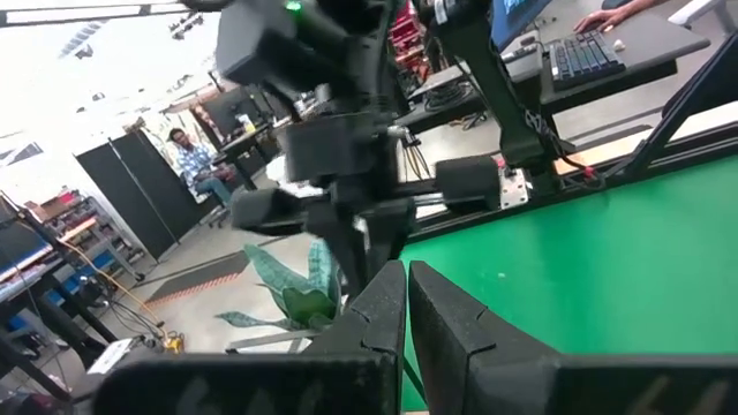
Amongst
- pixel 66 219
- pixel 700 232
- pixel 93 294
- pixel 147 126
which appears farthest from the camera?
pixel 147 126

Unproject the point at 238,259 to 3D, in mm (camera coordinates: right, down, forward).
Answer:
(-1356, 494, 3769)

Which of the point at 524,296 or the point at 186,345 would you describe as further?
the point at 186,345

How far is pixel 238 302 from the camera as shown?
115.30 inches

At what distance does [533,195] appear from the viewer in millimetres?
689

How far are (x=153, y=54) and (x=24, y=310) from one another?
3464mm

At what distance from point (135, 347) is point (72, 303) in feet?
2.19

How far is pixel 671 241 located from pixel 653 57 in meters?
0.63

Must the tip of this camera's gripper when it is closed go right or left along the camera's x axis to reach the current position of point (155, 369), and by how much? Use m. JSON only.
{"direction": "left", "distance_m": 0.031}

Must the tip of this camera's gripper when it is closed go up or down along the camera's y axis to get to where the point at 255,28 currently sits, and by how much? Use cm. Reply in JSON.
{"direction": "up", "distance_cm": 11.9}

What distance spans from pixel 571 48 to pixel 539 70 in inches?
9.70

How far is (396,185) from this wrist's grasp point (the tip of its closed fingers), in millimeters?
146

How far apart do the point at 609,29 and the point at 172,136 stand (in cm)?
498.3

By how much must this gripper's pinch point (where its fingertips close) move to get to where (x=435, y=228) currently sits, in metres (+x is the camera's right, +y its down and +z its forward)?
(0.120, 0.018, 0.665)

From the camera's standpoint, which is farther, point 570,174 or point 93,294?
point 93,294

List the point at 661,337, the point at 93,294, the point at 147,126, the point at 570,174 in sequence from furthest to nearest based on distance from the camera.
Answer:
the point at 147,126, the point at 93,294, the point at 570,174, the point at 661,337

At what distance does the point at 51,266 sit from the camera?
2731 mm

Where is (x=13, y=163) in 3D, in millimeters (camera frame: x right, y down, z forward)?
(-3921, -524, 4038)

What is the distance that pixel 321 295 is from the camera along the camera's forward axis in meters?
0.45

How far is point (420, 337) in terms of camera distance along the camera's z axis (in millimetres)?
87

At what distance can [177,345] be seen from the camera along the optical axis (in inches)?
109.23

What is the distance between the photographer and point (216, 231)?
16.730ft

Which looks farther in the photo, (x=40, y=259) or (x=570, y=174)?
(x=40, y=259)

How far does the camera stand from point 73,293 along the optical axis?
118.18 inches

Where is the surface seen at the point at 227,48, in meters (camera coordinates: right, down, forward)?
(-0.085, -0.095, 0.218)

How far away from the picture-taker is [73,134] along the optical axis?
14.631 feet

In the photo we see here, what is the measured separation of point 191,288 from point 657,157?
12.764ft
